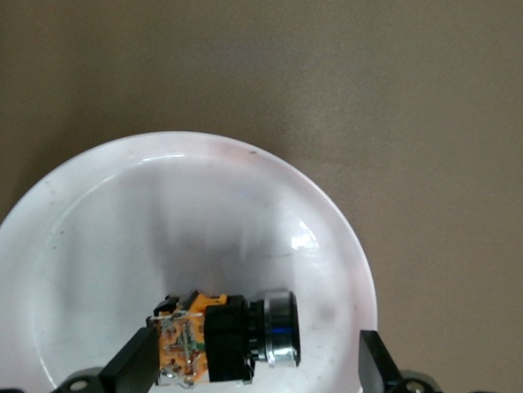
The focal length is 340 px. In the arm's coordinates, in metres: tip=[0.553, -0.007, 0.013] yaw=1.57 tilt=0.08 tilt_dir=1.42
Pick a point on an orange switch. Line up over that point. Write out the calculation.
Orange switch: pixel (225, 340)
Where the gripper would land: (262, 338)
Offset right in the image ≈ -0.017 m
Offset up in the image ≈ 0.005 m
Image right, in the arm's axes = (cos(yaw), sin(yaw)) = (cos(1.57), sin(1.57)) = (0.001, 1.000)
Image up, in the arm's axes = (-sin(yaw), cos(yaw)) = (-1.000, 0.001)
Move = offset right × image right + offset up × image up = -0.017 × (0.001, 1.000) + 0.005 × (-1.000, 0.001) = (-0.005, -0.017) m
Goal = tip + move = (0.553, -0.007) + (-0.005, -0.017) = (0.548, -0.024) m
Length of the move = √((-0.005)² + (-0.017)²) = 0.018 m
Lined up before moving (within 0.02 m)? 0.018 < 0.02, so yes
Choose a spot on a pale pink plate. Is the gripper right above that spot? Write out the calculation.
Pale pink plate: pixel (178, 213)
Where the gripper would land: (262, 338)
Offset right in the image ≈ -0.040 m
Offset up in the image ≈ 0.059 m
Image right, in the arm's axes = (cos(yaw), sin(yaw)) = (cos(1.57), sin(1.57)) = (0.001, 1.000)
Image up, in the arm's axes = (-sin(yaw), cos(yaw)) = (-1.000, 0.001)
Move = offset right × image right + offset up × image up = -0.040 × (0.001, 1.000) + 0.059 × (-1.000, 0.001) = (-0.059, -0.040) m
Goal = tip + move = (0.553, -0.007) + (-0.059, -0.040) = (0.494, -0.047) m
Length of the move = √((-0.059)² + (-0.040)²) = 0.071 m
Lined up (within 0.02 m)? 0.071 ≥ 0.02, so no
